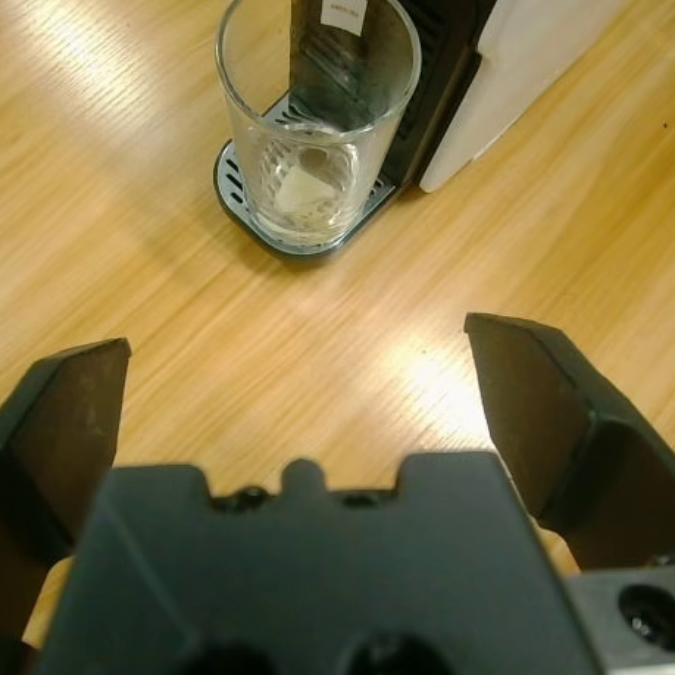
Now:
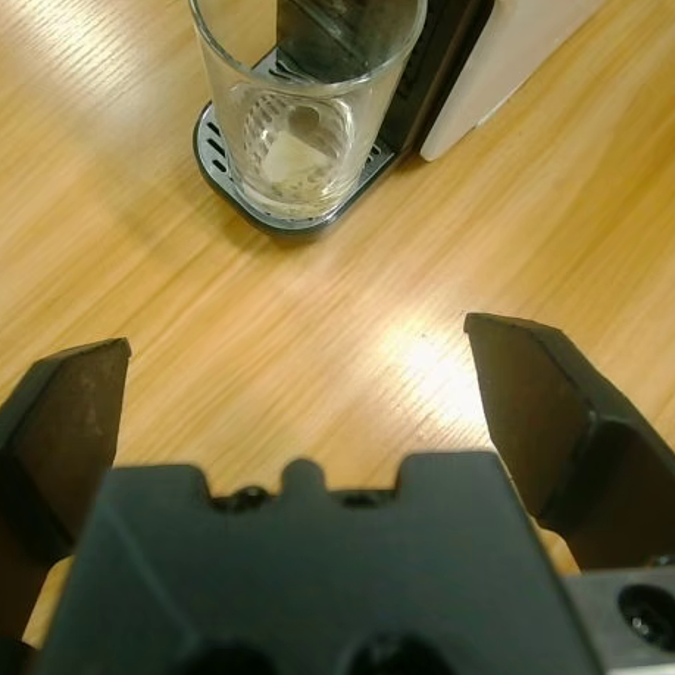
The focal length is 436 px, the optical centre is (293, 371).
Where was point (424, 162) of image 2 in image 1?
[423, 193]
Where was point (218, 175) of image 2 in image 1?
[235, 206]
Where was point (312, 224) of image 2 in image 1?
[320, 249]
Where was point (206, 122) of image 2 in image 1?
[225, 159]
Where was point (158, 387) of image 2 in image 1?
[177, 398]
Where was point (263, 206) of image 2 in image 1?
[276, 234]
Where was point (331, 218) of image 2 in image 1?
[338, 244]
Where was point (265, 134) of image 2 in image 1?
[278, 169]
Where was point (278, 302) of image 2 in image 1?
[289, 320]
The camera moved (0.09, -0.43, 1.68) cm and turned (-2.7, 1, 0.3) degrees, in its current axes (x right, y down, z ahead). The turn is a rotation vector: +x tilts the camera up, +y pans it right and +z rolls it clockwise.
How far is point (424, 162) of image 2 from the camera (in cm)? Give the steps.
In image 1: (423, 193)
Lens distortion: small
Without the rotation = (423, 193) rotated by (2.7, -1, -0.3) degrees = (416, 169)
Parallax in x = 416 - 424 = -8 px, too small to triangulate
Depth by eye ≈ 24.4 cm
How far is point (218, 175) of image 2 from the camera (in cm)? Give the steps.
In image 1: (235, 206)
Lens distortion: small
Without the rotation = (235, 206) rotated by (2.7, -1, -0.3) degrees = (225, 182)
Parallax in x = 225 - 218 = 7 px, too small to triangulate
Depth by eye ≈ 20.7 cm
